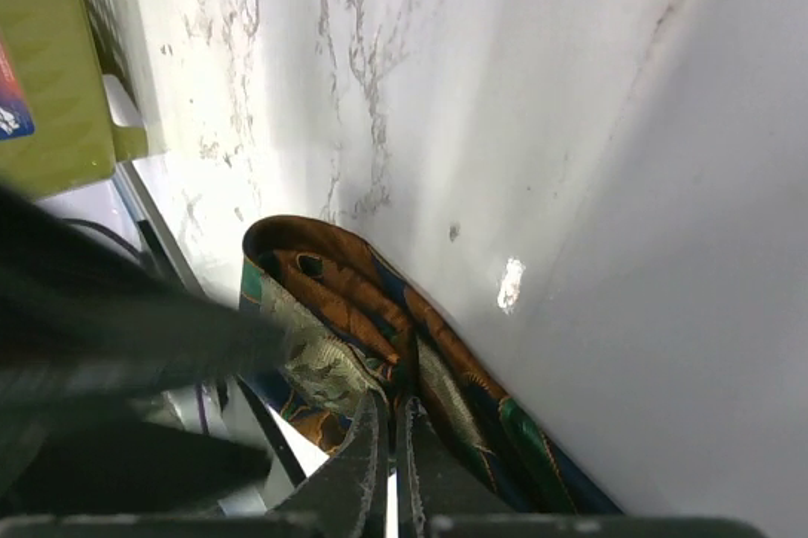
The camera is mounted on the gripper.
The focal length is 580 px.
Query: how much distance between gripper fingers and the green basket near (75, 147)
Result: My estimate: 339 mm.
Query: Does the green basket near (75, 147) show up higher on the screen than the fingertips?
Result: Yes.
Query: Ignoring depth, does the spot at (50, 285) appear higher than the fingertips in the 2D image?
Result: Yes.
